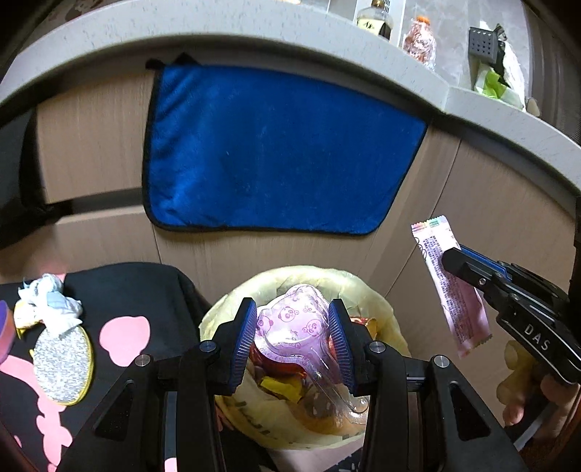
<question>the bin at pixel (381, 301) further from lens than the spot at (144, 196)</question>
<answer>yes</answer>
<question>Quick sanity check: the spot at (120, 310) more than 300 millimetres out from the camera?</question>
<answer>no</answer>
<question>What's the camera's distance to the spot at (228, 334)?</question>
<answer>86 millimetres</answer>
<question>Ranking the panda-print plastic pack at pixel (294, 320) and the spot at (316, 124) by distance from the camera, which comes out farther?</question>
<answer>the spot at (316, 124)</answer>
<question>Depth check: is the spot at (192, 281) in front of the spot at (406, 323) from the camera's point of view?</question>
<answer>yes</answer>
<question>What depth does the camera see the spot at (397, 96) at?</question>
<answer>237 millimetres</answer>
